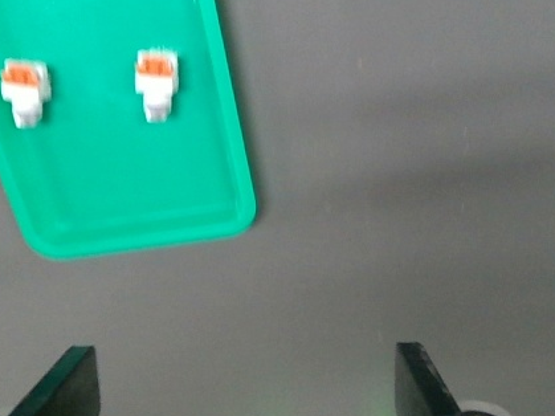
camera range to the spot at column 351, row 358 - 65.1 centimetres
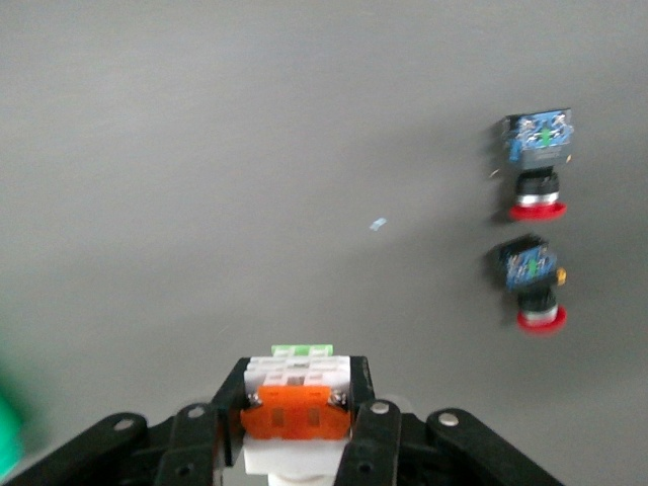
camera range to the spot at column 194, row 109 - 28.6 centimetres
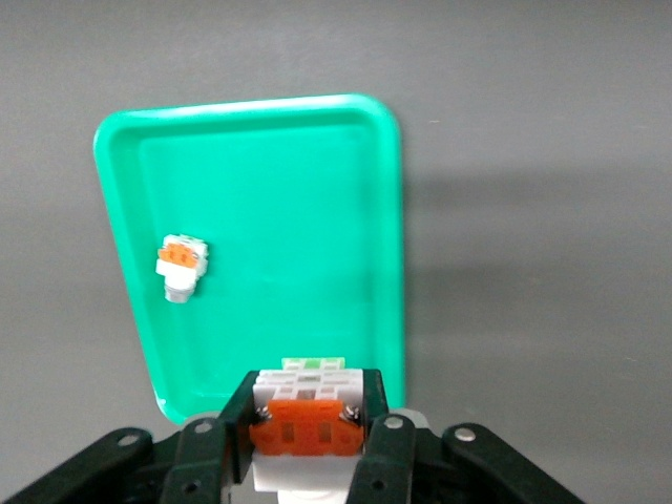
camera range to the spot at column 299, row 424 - 12.5 centimetres
